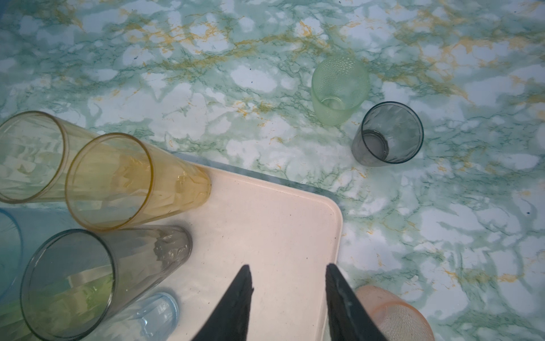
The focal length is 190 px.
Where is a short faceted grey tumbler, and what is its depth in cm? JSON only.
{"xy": [71, 276], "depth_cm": 17.9}
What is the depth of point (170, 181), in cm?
19.5
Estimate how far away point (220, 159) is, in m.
0.320
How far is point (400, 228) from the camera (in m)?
0.287
